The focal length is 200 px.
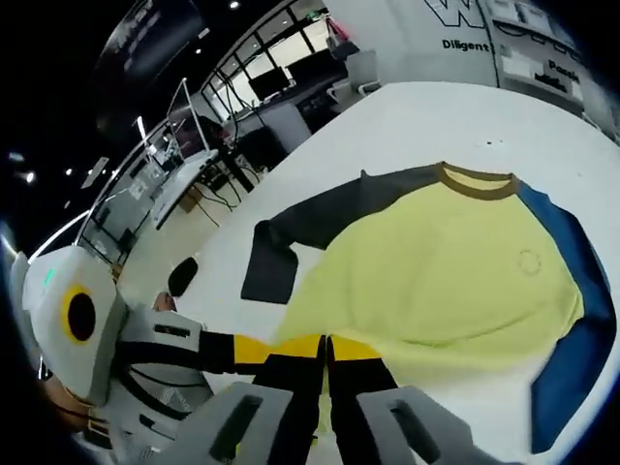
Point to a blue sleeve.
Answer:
(582, 323)

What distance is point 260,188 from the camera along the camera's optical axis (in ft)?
1.55

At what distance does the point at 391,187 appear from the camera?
0.28m

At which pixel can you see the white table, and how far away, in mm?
[465, 116], 336 mm

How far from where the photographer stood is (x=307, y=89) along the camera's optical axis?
5.334 ft

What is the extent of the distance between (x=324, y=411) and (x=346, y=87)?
235.2 cm

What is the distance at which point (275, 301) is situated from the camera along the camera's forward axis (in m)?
0.25

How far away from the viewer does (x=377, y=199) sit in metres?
0.28

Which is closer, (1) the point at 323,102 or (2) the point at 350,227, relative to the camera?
(2) the point at 350,227

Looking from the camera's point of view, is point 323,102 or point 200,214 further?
point 200,214

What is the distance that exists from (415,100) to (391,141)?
0.32 m

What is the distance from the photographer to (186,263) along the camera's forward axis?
38.6cm

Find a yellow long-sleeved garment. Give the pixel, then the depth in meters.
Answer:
(437, 262), 0.190 meters

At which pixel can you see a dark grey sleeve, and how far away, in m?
[320,218], 0.303 m

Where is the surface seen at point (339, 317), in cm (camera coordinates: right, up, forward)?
(1.8, -7.7, 20.2)

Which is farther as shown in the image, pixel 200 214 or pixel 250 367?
pixel 200 214

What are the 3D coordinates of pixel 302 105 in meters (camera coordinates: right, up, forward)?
(-0.188, 1.354, 1.670)

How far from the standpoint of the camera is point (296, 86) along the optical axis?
6.823ft

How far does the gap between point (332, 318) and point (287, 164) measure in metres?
0.42

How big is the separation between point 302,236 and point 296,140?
2.05 metres

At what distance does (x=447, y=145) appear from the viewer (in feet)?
0.97
